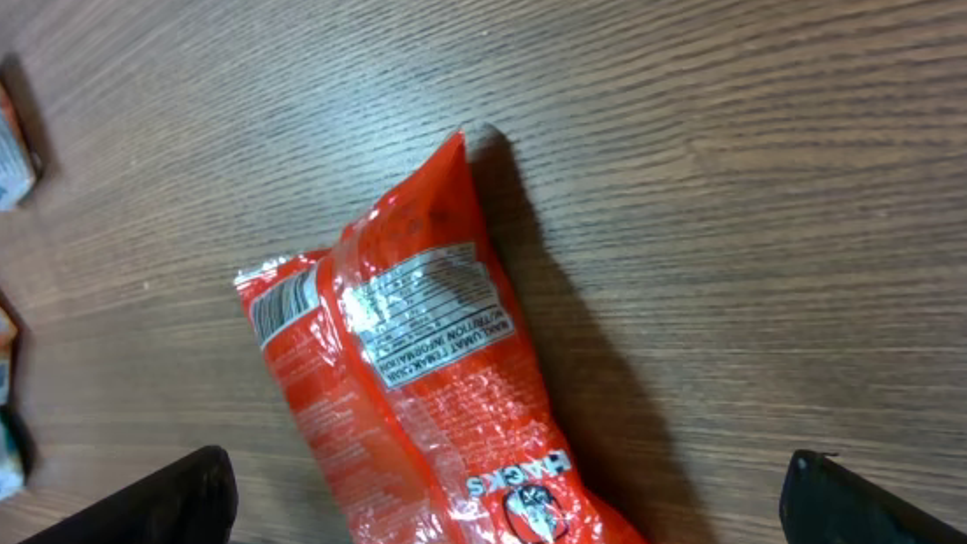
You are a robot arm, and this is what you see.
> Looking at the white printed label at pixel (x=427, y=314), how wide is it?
Around 1.6 in
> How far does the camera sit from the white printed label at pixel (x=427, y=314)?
Around 6.1 in
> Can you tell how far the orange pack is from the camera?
Around 6.2 in
